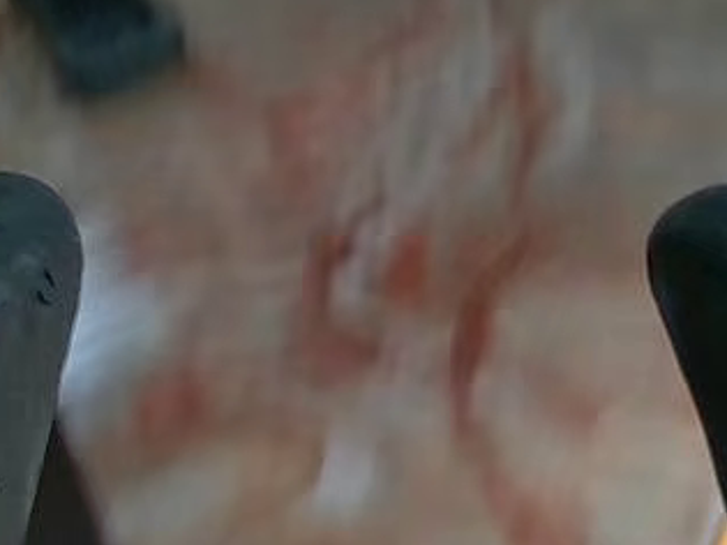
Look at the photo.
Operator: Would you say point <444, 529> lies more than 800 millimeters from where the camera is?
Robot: Nope
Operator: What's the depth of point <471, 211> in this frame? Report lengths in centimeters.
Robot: Roughly 47 centimeters
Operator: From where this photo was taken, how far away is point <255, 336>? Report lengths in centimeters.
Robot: Roughly 45 centimeters
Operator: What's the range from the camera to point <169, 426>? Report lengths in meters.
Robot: Roughly 0.43 meters
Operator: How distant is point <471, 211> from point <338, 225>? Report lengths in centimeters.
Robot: Roughly 7 centimeters
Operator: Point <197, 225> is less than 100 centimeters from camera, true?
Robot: Yep
